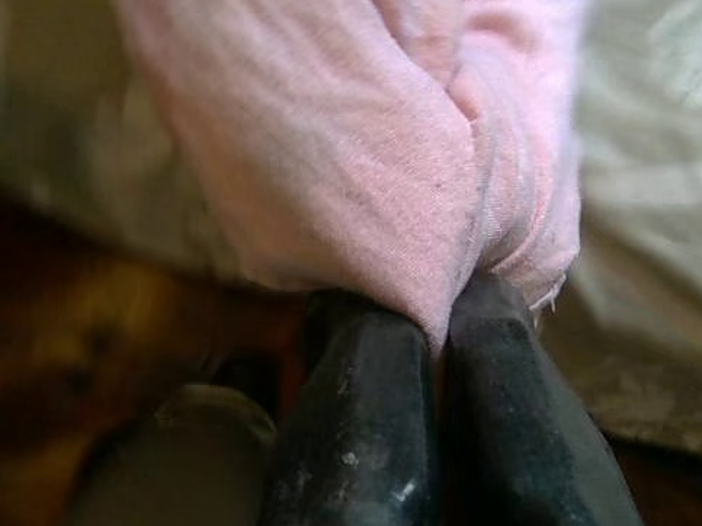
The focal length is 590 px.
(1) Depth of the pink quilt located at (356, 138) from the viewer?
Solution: roughly 2.9 inches
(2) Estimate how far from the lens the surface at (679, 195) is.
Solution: roughly 10.9 inches
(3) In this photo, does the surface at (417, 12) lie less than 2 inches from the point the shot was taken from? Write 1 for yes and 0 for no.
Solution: 0
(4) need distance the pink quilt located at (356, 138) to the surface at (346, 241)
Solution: roughly 0.5 inches
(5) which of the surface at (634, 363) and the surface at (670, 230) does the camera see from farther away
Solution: the surface at (634, 363)
